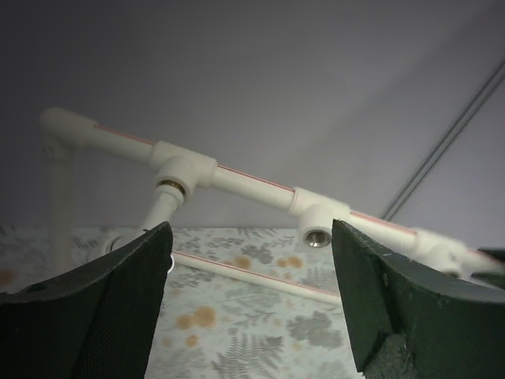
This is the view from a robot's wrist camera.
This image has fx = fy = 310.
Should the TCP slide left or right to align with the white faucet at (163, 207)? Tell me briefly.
That's left.
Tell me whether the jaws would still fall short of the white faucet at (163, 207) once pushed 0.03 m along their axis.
Yes.
